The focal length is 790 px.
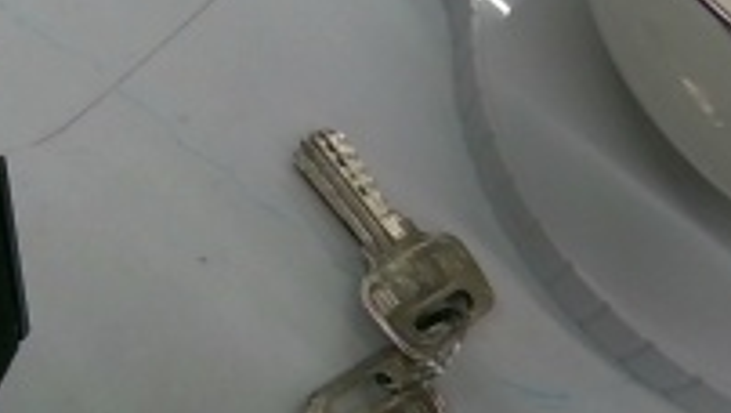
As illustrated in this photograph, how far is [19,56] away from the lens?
17.6 centimetres

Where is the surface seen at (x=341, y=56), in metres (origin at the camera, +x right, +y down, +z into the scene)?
(-0.006, -0.036, 0.184)

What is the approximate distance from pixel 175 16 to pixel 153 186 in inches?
1.75

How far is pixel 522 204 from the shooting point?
16.3 centimetres

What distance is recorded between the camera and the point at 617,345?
16.1 centimetres

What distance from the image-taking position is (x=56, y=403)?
0.490 feet

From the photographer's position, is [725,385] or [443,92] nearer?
[725,385]

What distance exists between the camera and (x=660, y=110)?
13.7cm

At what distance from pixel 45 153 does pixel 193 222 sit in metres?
0.037

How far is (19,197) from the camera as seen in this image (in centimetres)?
16.4

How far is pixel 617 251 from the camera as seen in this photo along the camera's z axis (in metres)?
0.160

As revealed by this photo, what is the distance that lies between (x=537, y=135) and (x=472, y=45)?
2.5cm

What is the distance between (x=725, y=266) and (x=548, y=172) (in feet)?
0.126

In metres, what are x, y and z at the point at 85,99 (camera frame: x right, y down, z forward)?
(-0.064, -0.024, 0.173)

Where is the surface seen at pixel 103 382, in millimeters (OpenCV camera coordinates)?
(-51, 34, 152)

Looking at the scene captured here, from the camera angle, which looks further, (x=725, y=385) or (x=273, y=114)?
(x=273, y=114)

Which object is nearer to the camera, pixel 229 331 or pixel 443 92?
pixel 229 331

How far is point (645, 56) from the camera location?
130 mm

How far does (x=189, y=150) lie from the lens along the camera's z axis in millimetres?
172

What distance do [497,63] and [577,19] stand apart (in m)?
0.022

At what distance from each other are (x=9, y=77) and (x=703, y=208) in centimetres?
15.3
